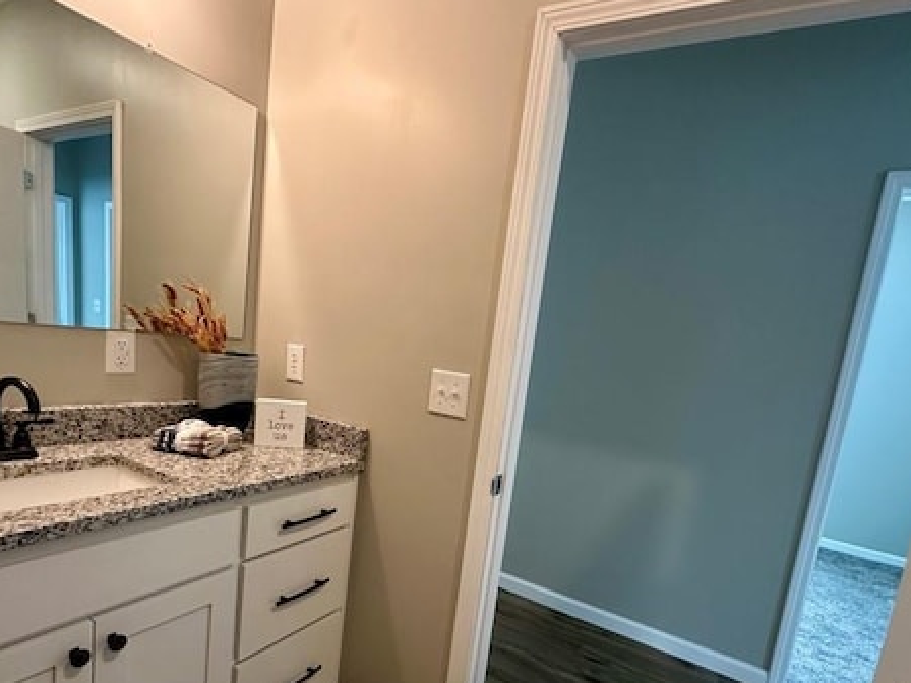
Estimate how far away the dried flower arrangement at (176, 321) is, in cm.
164.6
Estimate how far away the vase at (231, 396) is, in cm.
167.5
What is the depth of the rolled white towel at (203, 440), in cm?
149.1
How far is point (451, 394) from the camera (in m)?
1.524
